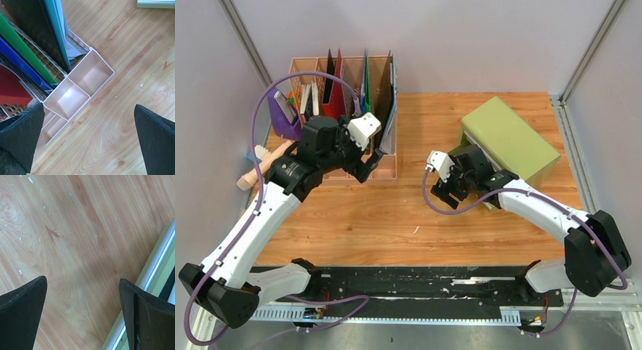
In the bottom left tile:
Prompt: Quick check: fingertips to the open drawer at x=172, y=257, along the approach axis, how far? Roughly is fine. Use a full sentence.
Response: Along the gripper's pointing direction, the open drawer at x=172, y=257 lies ahead of the fingertips by 34 mm.

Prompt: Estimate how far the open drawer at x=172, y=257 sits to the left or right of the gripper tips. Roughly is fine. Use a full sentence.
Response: In the left-right direction, the open drawer at x=172, y=257 is displaced from the claw by 100 mm right.

